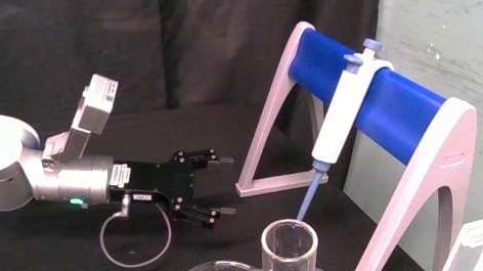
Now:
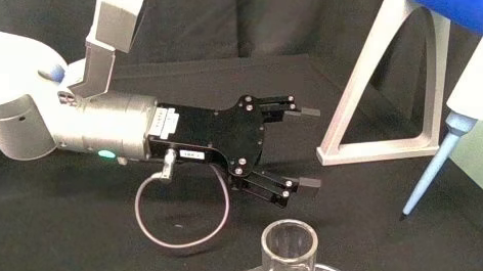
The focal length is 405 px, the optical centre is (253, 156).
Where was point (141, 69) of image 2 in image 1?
hidden
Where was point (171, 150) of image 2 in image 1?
[126, 195]
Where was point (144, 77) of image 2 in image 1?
hidden
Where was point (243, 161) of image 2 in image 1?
[180, 199]
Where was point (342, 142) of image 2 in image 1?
[254, 178]
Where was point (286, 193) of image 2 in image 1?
[212, 220]
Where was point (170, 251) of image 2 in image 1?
[128, 270]
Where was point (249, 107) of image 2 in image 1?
[181, 160]
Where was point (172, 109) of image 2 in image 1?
[125, 165]
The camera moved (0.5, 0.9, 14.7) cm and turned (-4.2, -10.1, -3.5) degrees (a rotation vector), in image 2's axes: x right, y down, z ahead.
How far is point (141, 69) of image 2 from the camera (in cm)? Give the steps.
In image 1: hidden, so can't triangulate
Depth ~ 72.7 cm
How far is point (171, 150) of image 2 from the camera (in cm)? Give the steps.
In image 1: (126, 195)
Lens distortion: small
Without the rotation = (126, 195) rotated by (4.2, 10.1, 3.5) degrees = (200, 159)
Parallax in x = 200 - 171 = 29 px
Pixels from centre = 200 - 253 = -53 px
Depth = (focal length * move right - pixels from centre * move ahead) / parallax = (405 * 0.5 - (-53) * 14.7) / 29 = (202.5 - (-779.1)) / 29 = 981.6 / 29 = 33.8 cm
